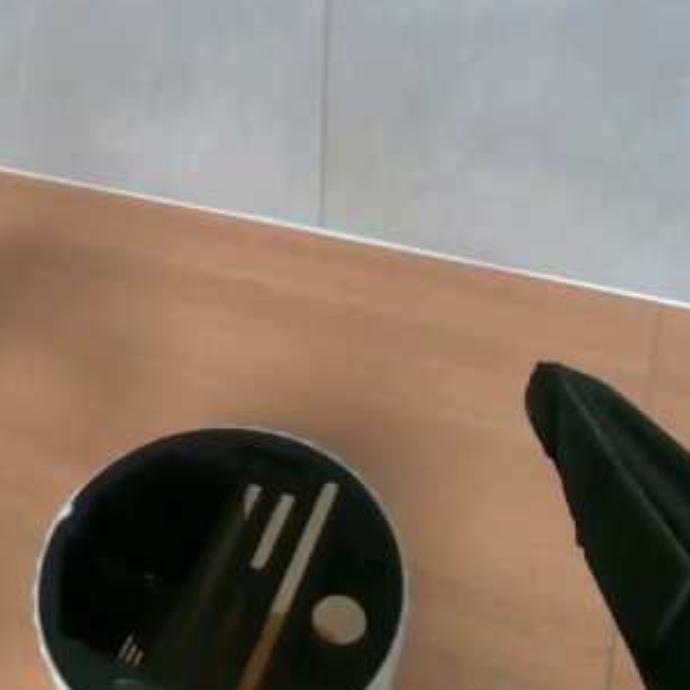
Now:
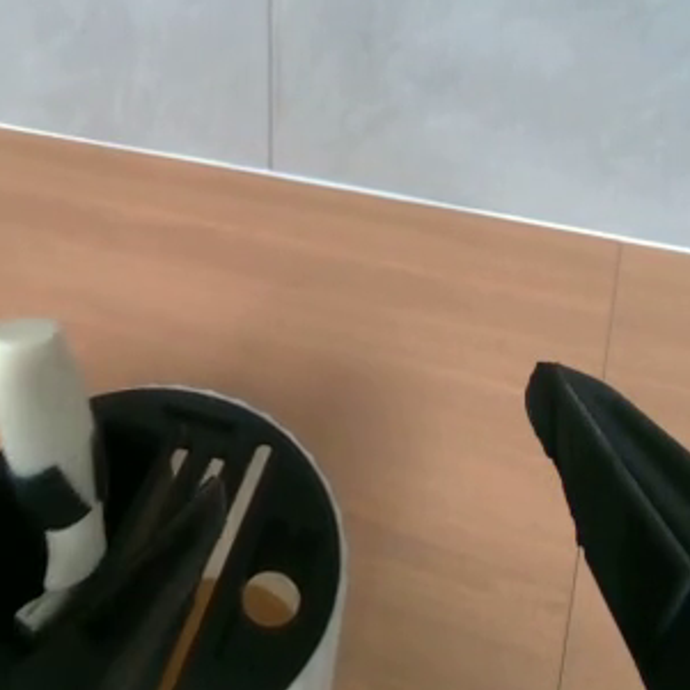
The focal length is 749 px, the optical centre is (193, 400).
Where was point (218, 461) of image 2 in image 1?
[289, 497]
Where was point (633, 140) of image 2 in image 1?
[673, 209]
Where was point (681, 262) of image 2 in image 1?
out of view
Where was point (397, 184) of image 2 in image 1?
[444, 244]
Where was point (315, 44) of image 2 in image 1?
[369, 115]
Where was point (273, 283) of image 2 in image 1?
[324, 334]
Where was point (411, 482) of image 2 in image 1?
[457, 528]
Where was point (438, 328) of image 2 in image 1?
[483, 382]
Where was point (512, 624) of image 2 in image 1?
[556, 669]
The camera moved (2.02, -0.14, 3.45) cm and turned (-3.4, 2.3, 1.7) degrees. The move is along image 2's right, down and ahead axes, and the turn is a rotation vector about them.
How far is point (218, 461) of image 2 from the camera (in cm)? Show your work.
Match in image 1: (289, 497)
Lens distortion: small
Corrected for the turn = (289, 497) rotated by (3.4, -2.3, -1.7) degrees = (260, 449)
Parallax in x = 260 - 218 = 42 px
Pixels from centre = 260 - 193 = 67 px
Depth = (focal length * move right - pixels from centre * move ahead) / parallax = (749 * 2.02 - 67 * 3.45) / 42 = (1512.98 - 231.15) / 42 = 1281.83 / 42 = 30.5 cm
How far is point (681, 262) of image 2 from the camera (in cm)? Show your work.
Match in image 1: out of view, so can't triangulate
Depth: about 61.6 cm
